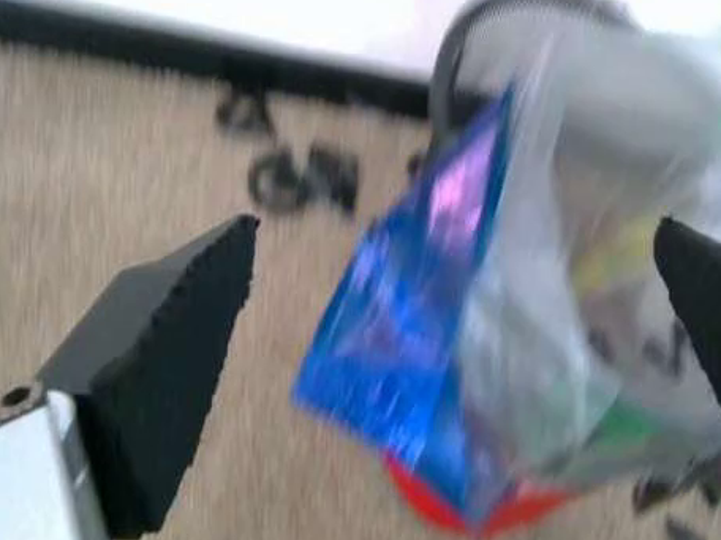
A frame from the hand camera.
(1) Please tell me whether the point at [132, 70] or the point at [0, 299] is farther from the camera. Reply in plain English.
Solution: The more distant is the point at [132, 70].
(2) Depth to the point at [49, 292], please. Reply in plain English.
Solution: Roughly 0.466 m.
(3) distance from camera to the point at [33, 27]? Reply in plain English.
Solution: 0.510 m, roughly.
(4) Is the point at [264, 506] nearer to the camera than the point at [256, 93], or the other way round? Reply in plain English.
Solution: The point at [264, 506] is closest.
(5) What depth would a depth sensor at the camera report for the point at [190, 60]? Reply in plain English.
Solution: It's 0.538 m away.
